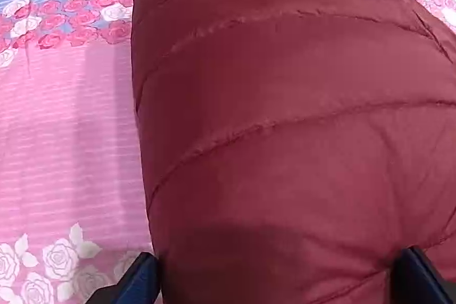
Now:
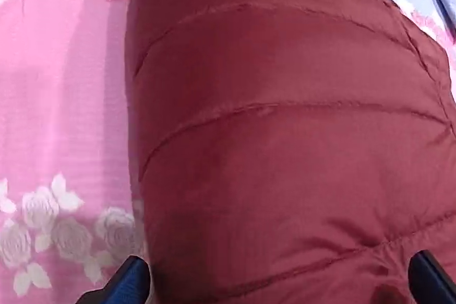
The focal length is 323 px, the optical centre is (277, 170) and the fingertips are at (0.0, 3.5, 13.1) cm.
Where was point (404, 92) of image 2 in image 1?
[423, 82]
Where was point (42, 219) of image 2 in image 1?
[62, 269]
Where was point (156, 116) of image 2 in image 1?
[157, 152]
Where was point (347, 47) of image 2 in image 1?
[353, 45]
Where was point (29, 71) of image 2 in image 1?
[40, 127]
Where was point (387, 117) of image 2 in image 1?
[407, 113]
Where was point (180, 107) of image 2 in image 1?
[180, 139]
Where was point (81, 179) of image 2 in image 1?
[98, 227]
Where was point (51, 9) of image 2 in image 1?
[56, 62]
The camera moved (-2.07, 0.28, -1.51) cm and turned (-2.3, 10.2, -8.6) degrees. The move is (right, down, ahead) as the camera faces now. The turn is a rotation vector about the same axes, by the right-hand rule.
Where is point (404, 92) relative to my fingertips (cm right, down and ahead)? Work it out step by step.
Match in image 1: (423, 82)
Lens distortion: noticeable, but triangulation still works here
Without the rotation = (423, 82) rotated by (2.3, -10.2, 8.6) degrees = (371, 92)
Disparity in x = 371 - 404 = -33 px
Pixels from centre = 371 - 277 = 94 px
Depth = (focal length * move right - pixels from centre * move ahead) / disparity = (323 * (-2.07) - 94 * (-1.51)) / (-33) = (-668.61 - (-141.94)) / (-33) = -526.67 / (-33) = 16.0 cm
Right of the camera: about 6.8 cm
Down from the camera: about -4.2 cm
Offset = (right, down, depth) - fingertips = (6.8, -4.2, 16.0) - (0.0, 3.5, 13.1) = (6.8, -7.7, 2.9) cm
Between the fingers? no
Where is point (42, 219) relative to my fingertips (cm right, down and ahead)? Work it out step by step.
Match in image 1: (62, 269)
Lens distortion: noticeable, but triangulation still works here
Without the rotation = (62, 269) rotated by (2.3, -10.2, 8.6) degrees = (-44, 227)
Disparity in x = -44 - 42 = -86 px
Pixels from centre = -44 - 277 = -321 px
Depth = (focal length * move right - pixels from centre * move ahead) / disparity = (323 * (-2.07) - (-321) * (-1.51)) / (-86) = (-668.61 - 484.71) / (-86) = -1153.32 / (-86) = 13.4 cm
Right of the camera: about -12.2 cm
Down from the camera: about 2.6 cm
Offset = (right, down, depth) - fingertips = (-12.2, 2.6, 13.4) - (0.0, 3.5, 13.1) = (-12.2, -0.9, 0.3) cm
Between the fingers? no
